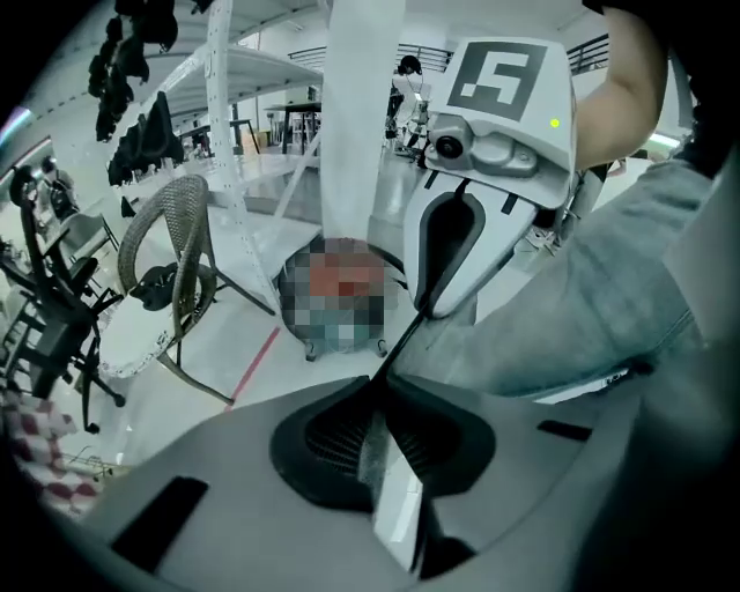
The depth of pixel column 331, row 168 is 26.3 inches.
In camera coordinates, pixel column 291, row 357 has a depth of 27.1 inches.
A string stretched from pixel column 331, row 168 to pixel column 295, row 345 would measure 31.9 inches.
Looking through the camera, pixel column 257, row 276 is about 25.1 inches away.
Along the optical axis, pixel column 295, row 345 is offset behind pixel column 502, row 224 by 25.2 inches.
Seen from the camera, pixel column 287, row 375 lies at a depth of 25.2 inches.
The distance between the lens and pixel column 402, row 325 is 32.2 inches.
